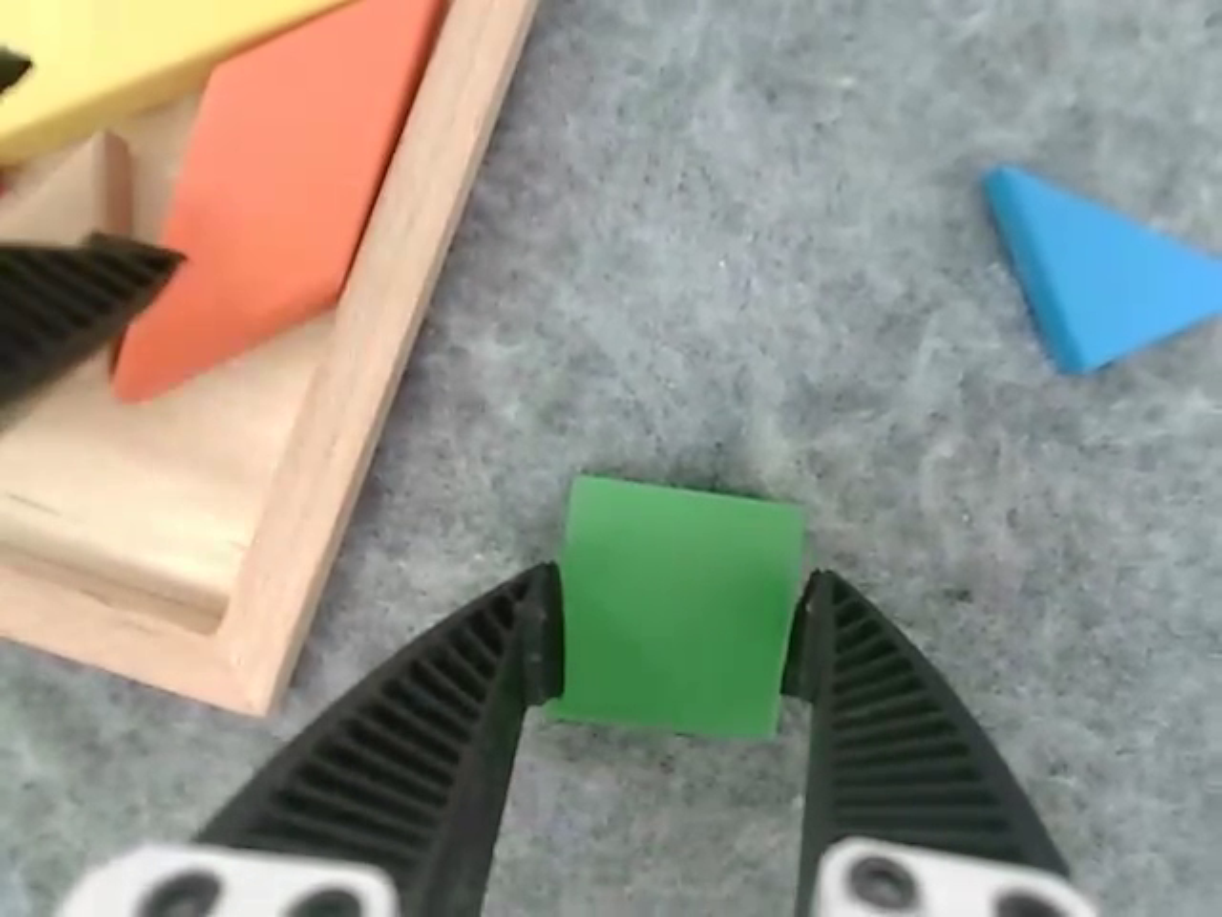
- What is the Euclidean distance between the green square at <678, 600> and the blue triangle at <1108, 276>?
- It comes to 8.4cm.
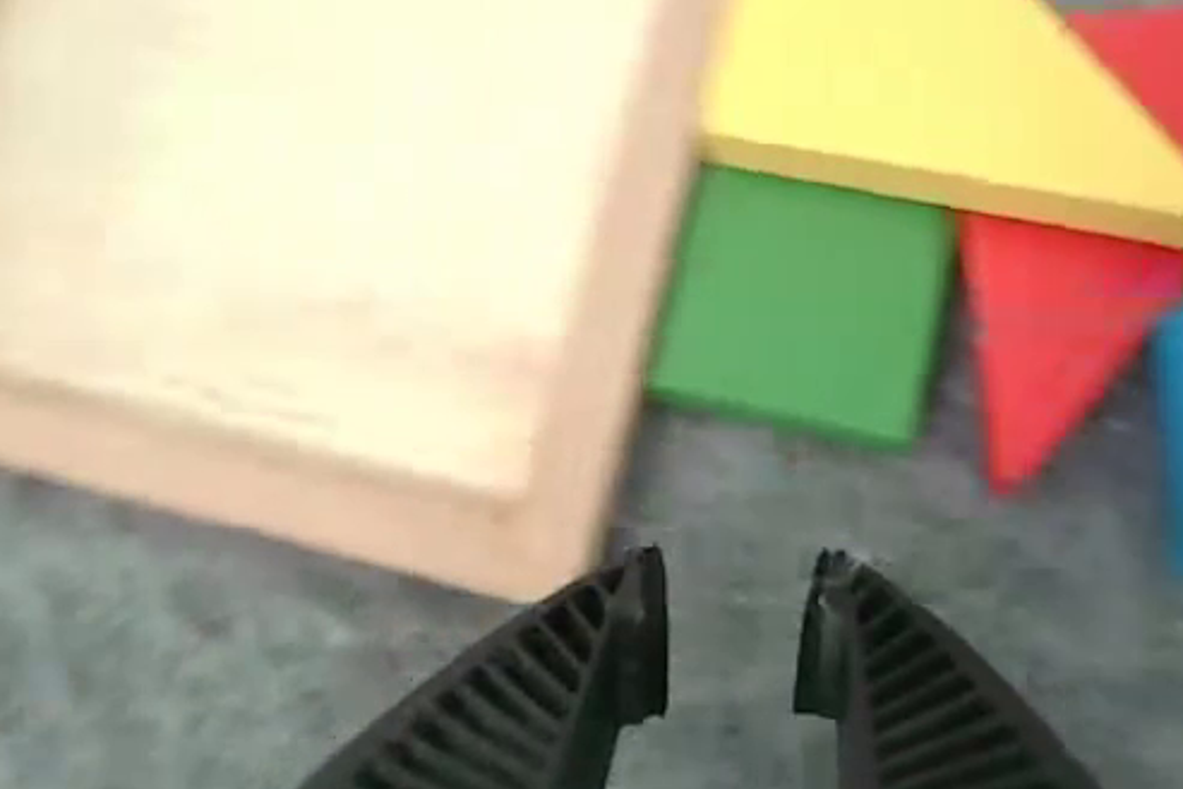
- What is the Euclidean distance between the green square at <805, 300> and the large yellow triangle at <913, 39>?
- It comes to 4.2cm.
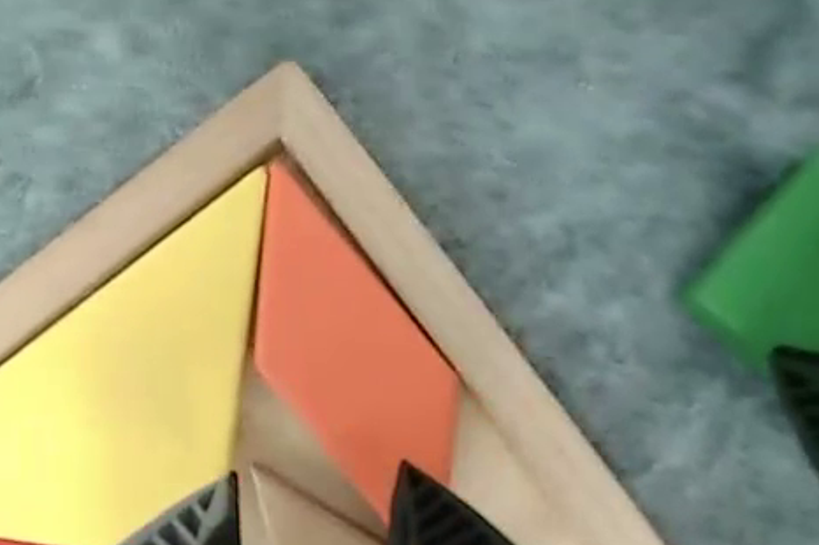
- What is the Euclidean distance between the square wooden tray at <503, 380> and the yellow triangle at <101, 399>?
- It comes to 6.5cm.
